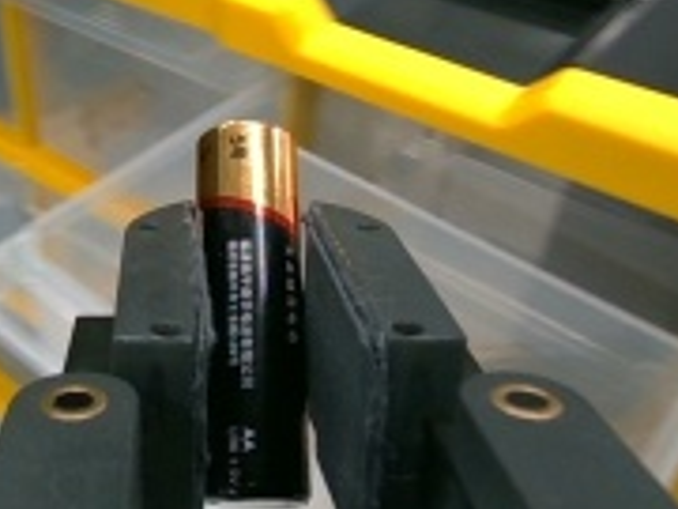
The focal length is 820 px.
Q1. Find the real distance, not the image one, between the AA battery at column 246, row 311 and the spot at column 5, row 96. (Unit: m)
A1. 0.239

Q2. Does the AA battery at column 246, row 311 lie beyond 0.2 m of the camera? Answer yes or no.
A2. no

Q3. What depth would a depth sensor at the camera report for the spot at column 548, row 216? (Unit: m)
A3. 0.212

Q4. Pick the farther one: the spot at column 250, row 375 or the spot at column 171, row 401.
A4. spot at column 250, row 375

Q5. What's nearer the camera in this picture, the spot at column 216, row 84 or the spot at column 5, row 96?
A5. spot at column 216, row 84

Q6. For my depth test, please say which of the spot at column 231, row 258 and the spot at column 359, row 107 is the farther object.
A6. spot at column 359, row 107

